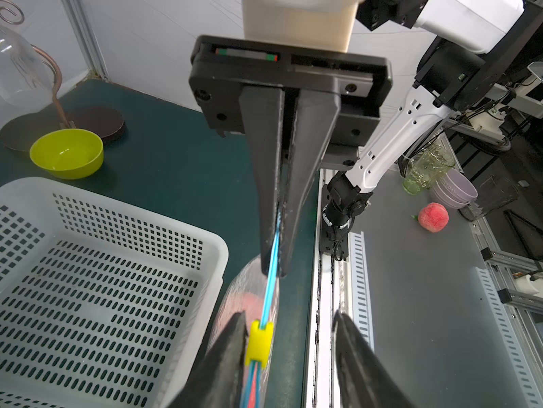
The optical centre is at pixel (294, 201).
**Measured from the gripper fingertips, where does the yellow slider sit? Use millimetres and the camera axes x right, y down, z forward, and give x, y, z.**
(-12, 1, -8)

